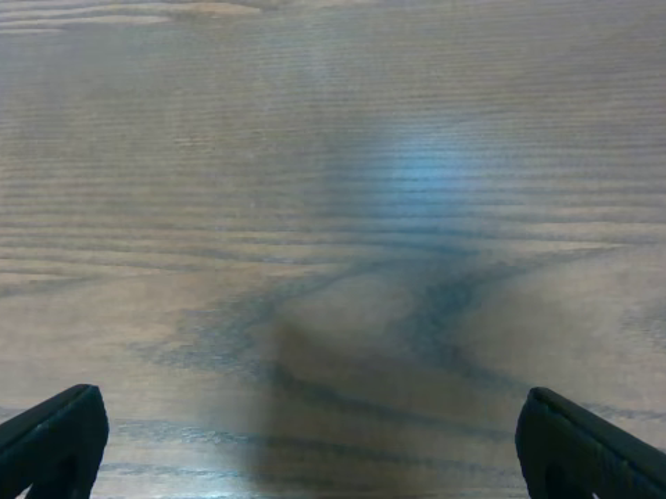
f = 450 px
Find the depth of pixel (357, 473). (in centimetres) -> The camera is 18.0 cm from pixel (357, 473).
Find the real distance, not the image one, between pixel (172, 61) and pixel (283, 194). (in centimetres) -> Close to 12.3 cm.
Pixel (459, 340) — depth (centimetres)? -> Roughly 20.0 cm.
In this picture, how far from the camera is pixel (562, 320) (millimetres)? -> I'd say 202 mm.
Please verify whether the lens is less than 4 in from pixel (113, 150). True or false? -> false
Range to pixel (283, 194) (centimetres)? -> About 23.3 cm.
